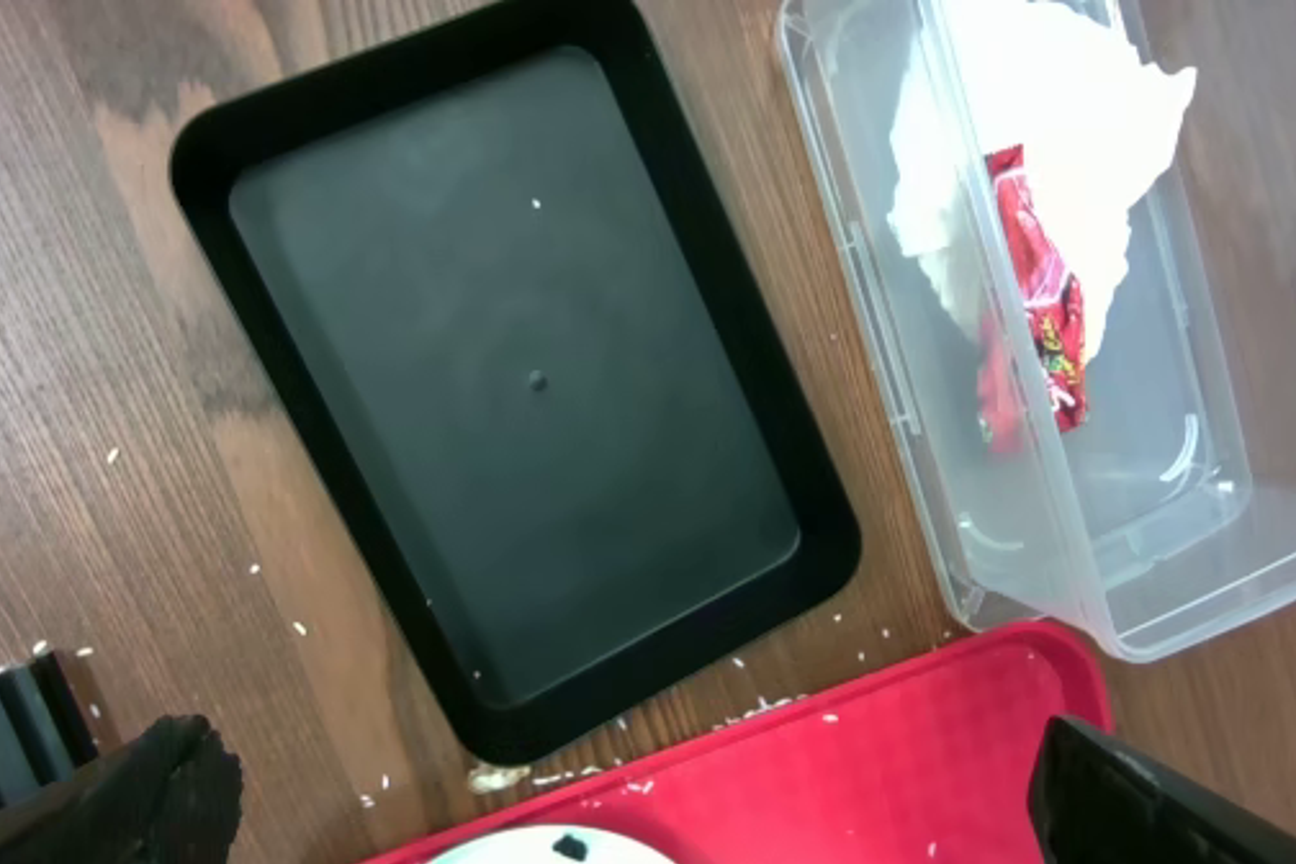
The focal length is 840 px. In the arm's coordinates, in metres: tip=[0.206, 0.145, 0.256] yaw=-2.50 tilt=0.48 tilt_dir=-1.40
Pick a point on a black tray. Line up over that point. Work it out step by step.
Black tray: pixel (453, 207)
Going straight down, the gripper lands at: (487, 521)
Offset right in the picture ~ -0.015 m
Offset up in the picture ~ 0.131 m
Picture right, in the arm's axes = (cos(yaw), sin(yaw)) = (cos(-2.50), sin(-2.50)) = (-0.801, -0.598)
Picture up, in the arm's axes = (-sin(yaw), cos(yaw)) = (0.598, -0.801)
Move = offset right * picture right + offset up * picture up = -0.015 * (-0.801, -0.598) + 0.131 * (0.598, -0.801) = (0.090, -0.096) m
Goal = tip + move = (0.206, 0.145) + (0.090, -0.096) = (0.296, 0.049) m
Distance to move = sqrt(0.090**2 + (-0.096)**2) = 0.132 m
Lined up before the move (within 0.02 m)? 0.132 >= 0.02, so no
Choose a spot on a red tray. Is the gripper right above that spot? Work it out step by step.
Red tray: pixel (834, 811)
Going straight down, the gripper lands at: (487, 521)
Offset right in the picture ~ 0.166 m
Offset up in the picture ~ -0.142 m
Picture right, in the arm's axes = (cos(yaw), sin(yaw)) = (cos(-2.50), sin(-2.50)) = (-0.801, -0.598)
Picture up, in the arm's axes = (-sin(yaw), cos(yaw)) = (0.598, -0.801)
Move = offset right * picture right + offset up * picture up = 0.166 * (-0.801, -0.598) + (-0.142) * (0.598, -0.801) = (-0.218, 0.014) m
Goal = tip + move = (0.206, 0.145) + (-0.218, 0.014) = (-0.012, 0.159) m
Distance to move = sqrt((-0.218)**2 + 0.014**2) = 0.218 m
Lined up (within 0.02 m)? 0.218 >= 0.02, so no
